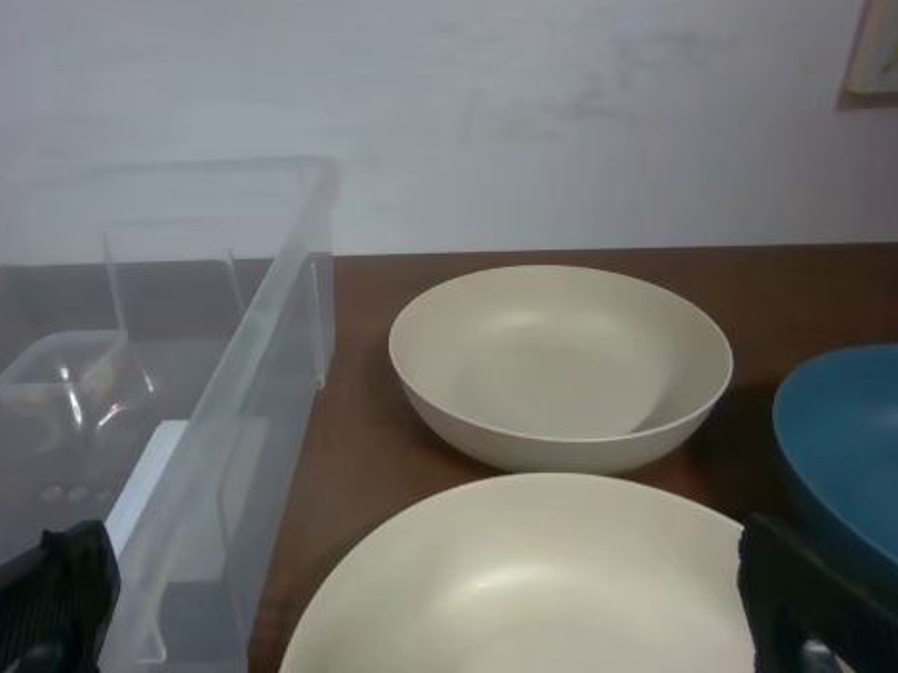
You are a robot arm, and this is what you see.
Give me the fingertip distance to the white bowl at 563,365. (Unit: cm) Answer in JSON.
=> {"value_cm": 35.5}
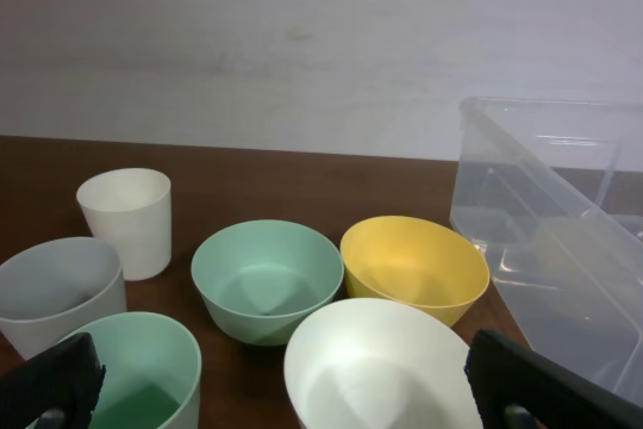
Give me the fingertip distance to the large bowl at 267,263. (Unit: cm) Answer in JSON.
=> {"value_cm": 27.7}
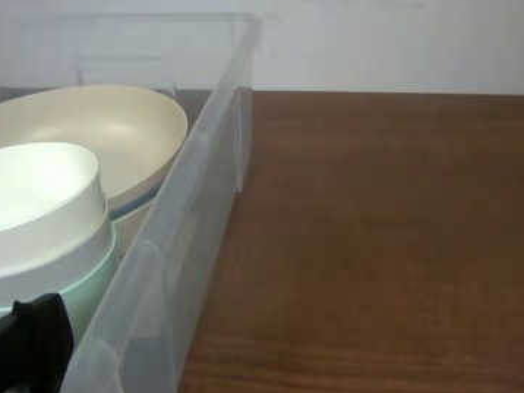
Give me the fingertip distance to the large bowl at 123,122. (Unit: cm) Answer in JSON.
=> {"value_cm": 37.2}
